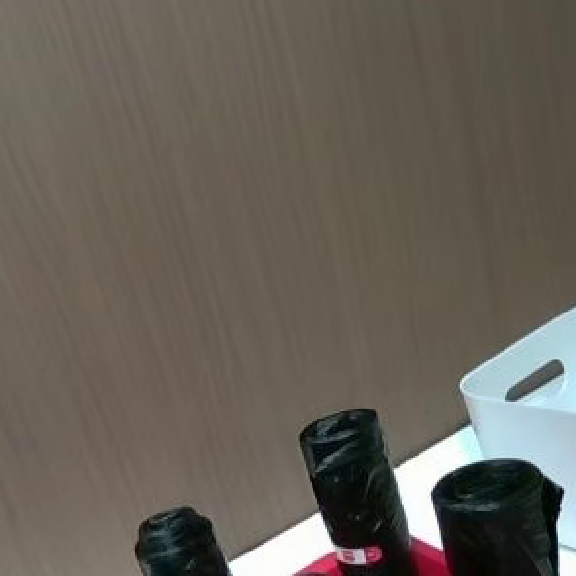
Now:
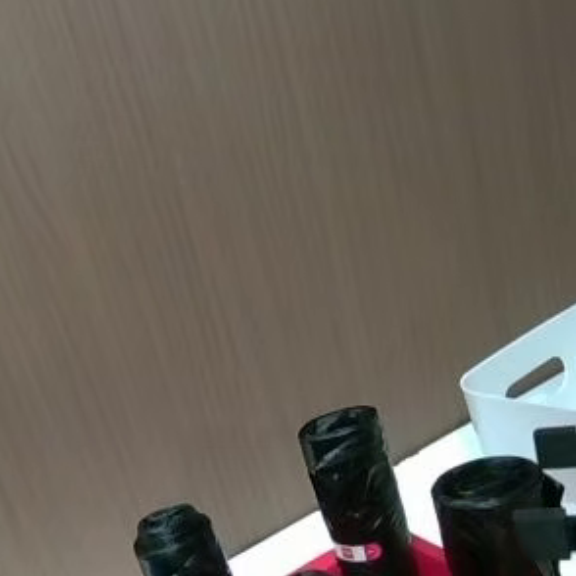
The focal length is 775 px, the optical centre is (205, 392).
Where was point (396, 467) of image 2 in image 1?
[397, 469]
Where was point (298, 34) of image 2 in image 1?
[299, 37]
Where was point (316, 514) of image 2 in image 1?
[317, 516]
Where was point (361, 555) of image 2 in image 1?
[361, 558]
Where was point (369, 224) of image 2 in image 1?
[369, 226]
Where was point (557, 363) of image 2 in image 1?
[557, 365]
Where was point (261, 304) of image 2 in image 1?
[262, 306]
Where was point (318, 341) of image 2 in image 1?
[318, 344]
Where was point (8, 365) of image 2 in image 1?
[9, 367]
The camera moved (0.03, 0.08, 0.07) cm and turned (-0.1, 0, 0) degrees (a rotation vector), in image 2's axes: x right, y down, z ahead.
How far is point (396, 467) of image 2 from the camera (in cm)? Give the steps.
Same point in image 1: (397, 469)
Lens distortion: small
Corrected for the turn = (397, 469) rotated by (0.1, 0, 0) degrees = (397, 468)
Parallax in x = 397 - 396 = 1 px, too small to triangulate
Estimated depth ≈ 71.2 cm
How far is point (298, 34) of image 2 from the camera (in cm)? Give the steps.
Same point in image 1: (299, 37)
Lens distortion: small
Corrected for the turn = (299, 37) rotated by (0.1, 0, 0) degrees = (299, 35)
Parallax in x = 299 - 298 = 1 px, too small to triangulate
Estimated depth ≈ 58.7 cm
